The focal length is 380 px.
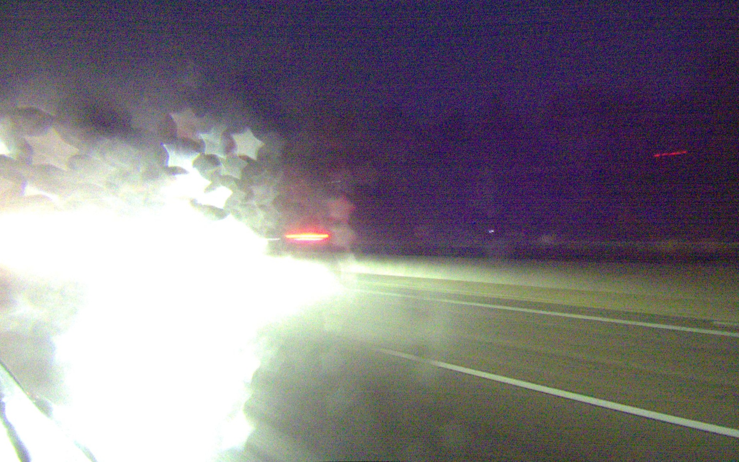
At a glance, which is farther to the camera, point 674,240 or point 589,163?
point 589,163

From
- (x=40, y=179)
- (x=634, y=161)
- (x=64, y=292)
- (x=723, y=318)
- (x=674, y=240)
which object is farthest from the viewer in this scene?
(x=634, y=161)

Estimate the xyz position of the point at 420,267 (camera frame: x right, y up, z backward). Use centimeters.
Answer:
(160, -103, -1080)

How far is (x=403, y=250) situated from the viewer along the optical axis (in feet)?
45.6

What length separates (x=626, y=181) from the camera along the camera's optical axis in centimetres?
2944

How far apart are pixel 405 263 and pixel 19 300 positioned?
9.74 metres

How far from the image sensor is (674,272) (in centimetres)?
719

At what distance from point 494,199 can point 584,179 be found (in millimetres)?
7932

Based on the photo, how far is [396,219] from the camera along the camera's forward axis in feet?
125

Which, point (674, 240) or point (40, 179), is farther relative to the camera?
point (674, 240)

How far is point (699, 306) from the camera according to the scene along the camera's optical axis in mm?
6848

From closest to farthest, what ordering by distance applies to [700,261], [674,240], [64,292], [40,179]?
[40,179]
[700,261]
[64,292]
[674,240]

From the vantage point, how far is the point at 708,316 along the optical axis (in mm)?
6726

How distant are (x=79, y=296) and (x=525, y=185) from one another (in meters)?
34.4

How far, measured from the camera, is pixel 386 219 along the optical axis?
3990 cm

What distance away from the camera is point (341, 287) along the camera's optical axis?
12.5 m

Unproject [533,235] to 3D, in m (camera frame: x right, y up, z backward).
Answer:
(13.61, -0.43, -30.79)

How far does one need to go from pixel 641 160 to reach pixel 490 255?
32.0 metres

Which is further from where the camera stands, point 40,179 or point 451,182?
point 451,182

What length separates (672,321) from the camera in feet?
22.9

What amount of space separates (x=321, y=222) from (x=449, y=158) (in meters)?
14.8

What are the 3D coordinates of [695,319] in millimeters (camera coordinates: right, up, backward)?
(5843, -1540, -6762)

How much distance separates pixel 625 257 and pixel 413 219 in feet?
96.2
